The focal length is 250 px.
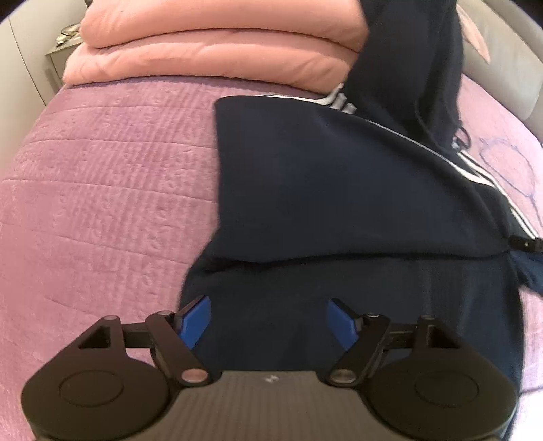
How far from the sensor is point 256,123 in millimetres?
257

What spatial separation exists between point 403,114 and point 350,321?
1.084ft

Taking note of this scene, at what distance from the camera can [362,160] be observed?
0.892ft

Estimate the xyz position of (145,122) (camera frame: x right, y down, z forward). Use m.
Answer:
(-0.152, -0.124, 0.247)

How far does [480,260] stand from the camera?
0.257 m

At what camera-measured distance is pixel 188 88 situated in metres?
0.283

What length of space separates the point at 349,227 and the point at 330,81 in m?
0.212

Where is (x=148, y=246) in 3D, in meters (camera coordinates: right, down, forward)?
(-0.112, 0.017, 0.202)

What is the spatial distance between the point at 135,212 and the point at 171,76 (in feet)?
0.726

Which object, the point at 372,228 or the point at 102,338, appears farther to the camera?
the point at 372,228

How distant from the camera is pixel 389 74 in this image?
26.0 cm

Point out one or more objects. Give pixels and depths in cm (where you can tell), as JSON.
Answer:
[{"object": "folded pink duvet", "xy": [210, 44], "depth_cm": 25.8}, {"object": "nightstand", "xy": [57, 61]}, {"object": "large navy garment", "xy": [339, 189], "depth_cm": 24.8}, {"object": "purple bedspread", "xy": [101, 189], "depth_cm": 20.8}]

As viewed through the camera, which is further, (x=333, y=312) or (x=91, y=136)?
(x=91, y=136)

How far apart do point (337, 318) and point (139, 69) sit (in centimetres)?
38.0

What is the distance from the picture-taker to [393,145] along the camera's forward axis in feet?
0.976

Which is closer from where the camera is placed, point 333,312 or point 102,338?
point 102,338

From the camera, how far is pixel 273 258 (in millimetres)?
207

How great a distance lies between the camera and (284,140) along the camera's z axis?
0.844 feet
